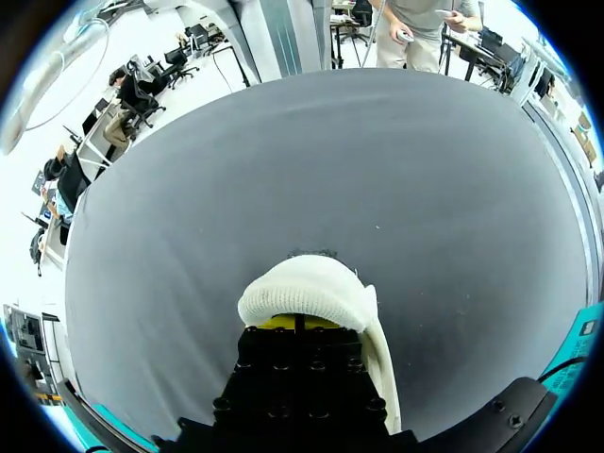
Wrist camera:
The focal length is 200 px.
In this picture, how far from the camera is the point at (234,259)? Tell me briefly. The range from the camera to the point at (234,259) is 19.2 centimeters.
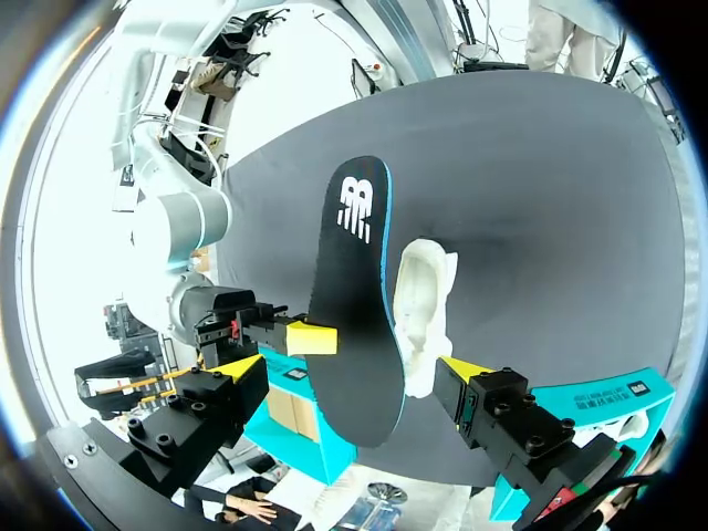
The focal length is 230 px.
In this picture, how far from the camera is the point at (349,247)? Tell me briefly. The range from the camera to the point at (349,247) is 16.2 centimeters.
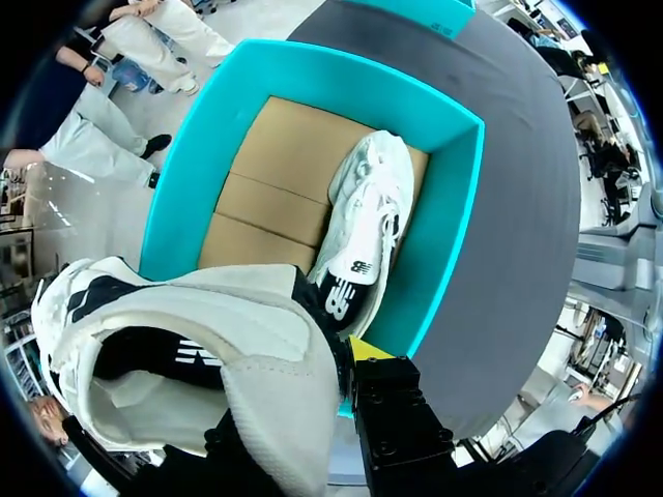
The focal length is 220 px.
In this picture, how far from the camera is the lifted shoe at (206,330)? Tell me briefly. The range from the camera to the lifted shoe at (206,330) is 6.8 centimeters.
